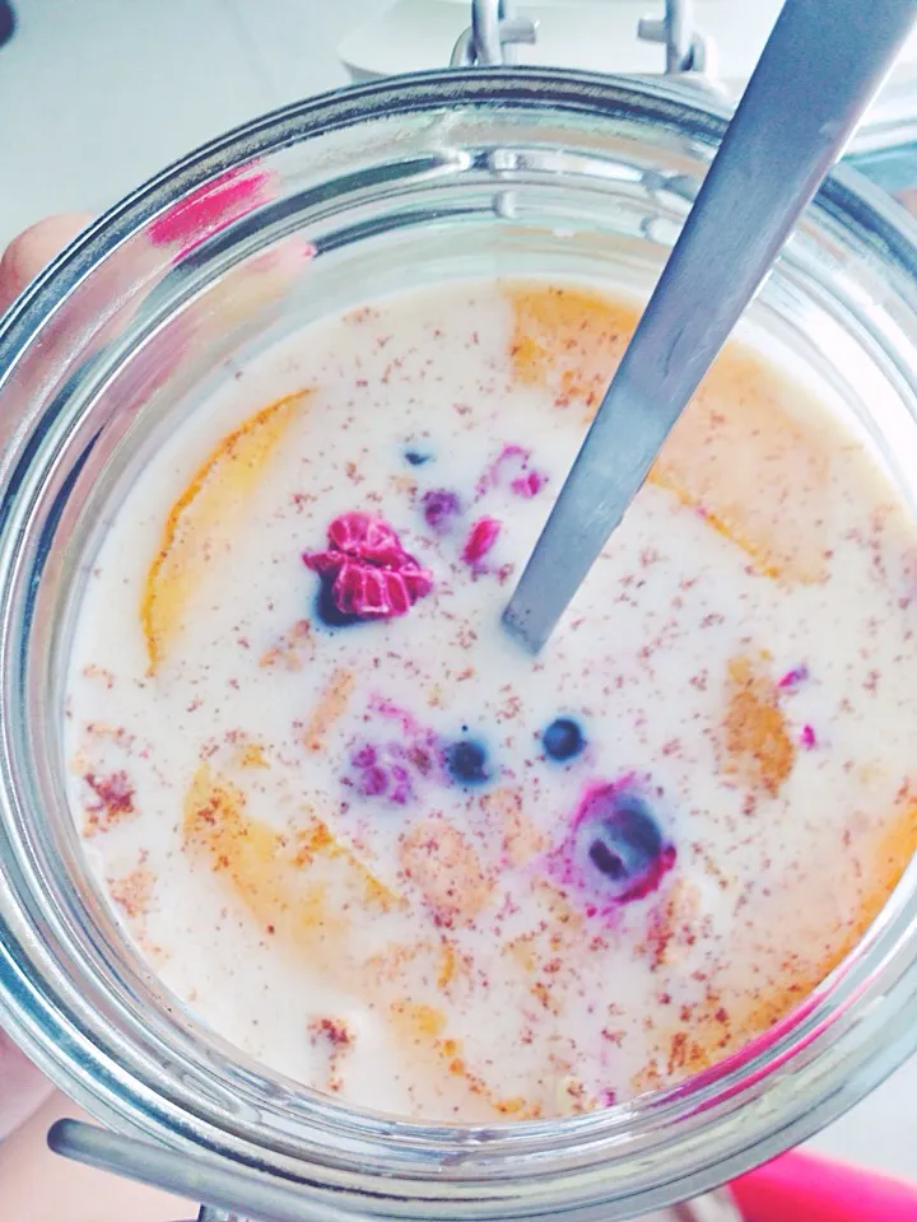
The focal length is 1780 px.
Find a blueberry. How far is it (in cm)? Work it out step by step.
Position in the image: (622, 843)
Edge pixels: (603, 787), (639, 895)
Span in the image = sqrt((639 - 603)^2 + (895 - 787)^2) = 114 px
Physical span ≈ 1.3 cm
Depth = focal length * physical span / span in the image = 1780 * 1.3 / 114 = 20.3 cm
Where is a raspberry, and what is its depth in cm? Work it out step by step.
Position in the image: (368, 569)
Edge pixels: (327, 537), (414, 602)
Span in the image = sqrt((414 - 327)^2 + (602 - 537)^2) = 109 px
Physical span ≈ 1.3 cm
Depth = focal length * physical span / span in the image = 1780 * 1.3 / 109 = 21.2 cm
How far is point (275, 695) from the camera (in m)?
0.216
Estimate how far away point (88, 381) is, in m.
0.212
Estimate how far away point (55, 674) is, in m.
0.223
